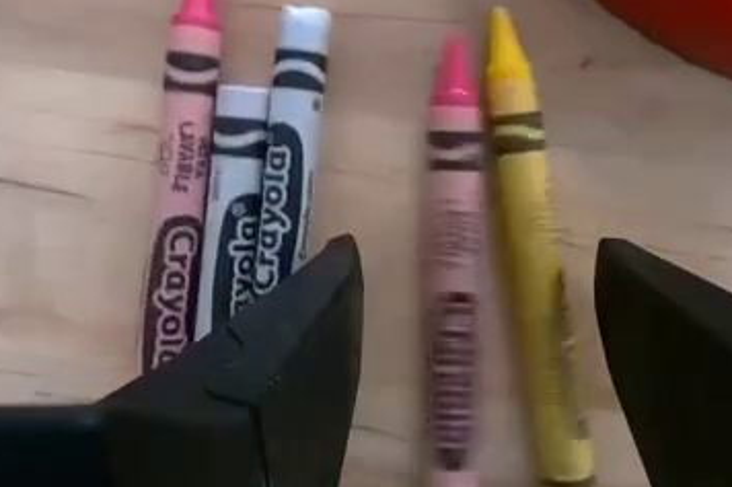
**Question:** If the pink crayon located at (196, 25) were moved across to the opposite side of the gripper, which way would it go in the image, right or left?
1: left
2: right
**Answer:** 2

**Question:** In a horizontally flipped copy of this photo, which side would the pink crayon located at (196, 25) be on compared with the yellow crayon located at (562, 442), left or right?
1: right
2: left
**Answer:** 1

